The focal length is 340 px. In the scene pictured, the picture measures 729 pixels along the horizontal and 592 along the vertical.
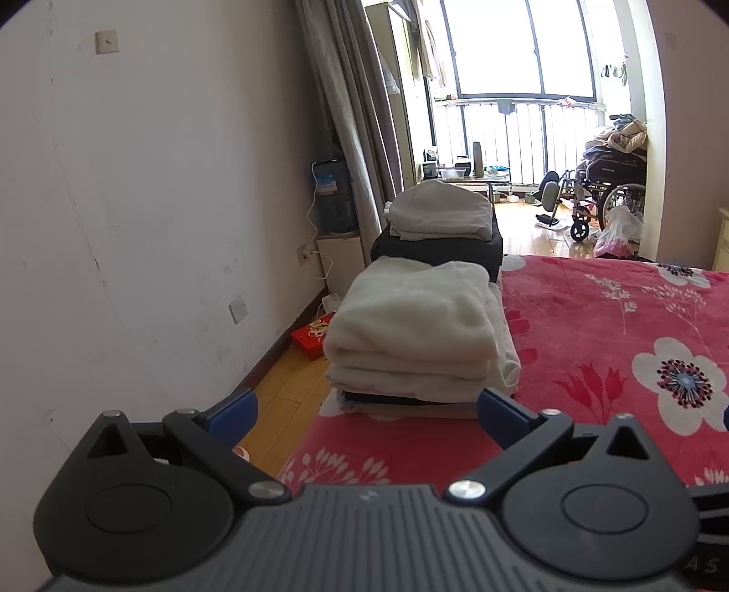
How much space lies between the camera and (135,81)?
2.273 ft

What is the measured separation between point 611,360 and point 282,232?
1.387 m

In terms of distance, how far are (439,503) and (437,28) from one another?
11.292 ft

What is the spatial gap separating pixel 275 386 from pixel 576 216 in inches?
86.75

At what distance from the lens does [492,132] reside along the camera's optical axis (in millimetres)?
2800

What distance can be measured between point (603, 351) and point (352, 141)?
1.354m

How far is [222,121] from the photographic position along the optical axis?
1080mm

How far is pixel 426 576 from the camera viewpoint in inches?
1.57

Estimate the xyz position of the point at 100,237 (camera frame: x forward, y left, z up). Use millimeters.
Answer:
(745, 770, 218)

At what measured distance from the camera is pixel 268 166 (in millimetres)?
1361

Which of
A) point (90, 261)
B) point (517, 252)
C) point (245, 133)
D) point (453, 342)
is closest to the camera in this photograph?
point (453, 342)

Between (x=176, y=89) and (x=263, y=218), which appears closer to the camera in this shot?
(x=176, y=89)

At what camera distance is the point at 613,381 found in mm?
493

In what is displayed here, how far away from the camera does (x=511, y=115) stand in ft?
8.679

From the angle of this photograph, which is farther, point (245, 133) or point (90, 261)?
point (245, 133)

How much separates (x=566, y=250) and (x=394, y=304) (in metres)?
2.049

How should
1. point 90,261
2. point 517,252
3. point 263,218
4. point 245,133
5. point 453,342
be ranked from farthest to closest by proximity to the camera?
point 517,252, point 263,218, point 245,133, point 90,261, point 453,342

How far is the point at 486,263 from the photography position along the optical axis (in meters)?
0.627

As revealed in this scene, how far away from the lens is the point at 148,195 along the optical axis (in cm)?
87.6

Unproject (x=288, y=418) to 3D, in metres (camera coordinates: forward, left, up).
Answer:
(1.209, 0.290, -0.398)

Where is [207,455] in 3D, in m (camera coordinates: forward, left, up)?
(0.071, 0.038, -0.035)

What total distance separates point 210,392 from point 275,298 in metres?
0.532

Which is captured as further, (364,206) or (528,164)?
(528,164)
